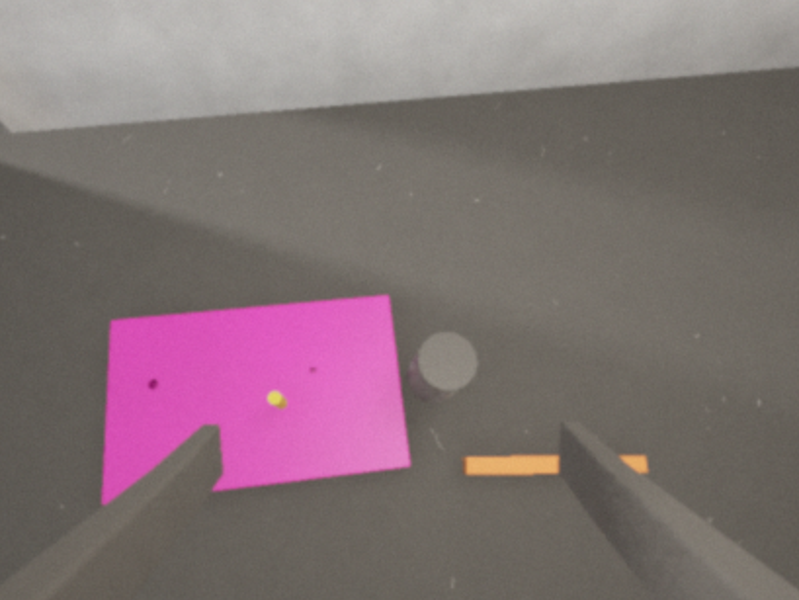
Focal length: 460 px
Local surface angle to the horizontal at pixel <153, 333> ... 0 deg
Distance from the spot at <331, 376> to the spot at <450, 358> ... 9 cm
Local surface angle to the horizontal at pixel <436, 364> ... 0 deg
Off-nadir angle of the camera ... 20 deg
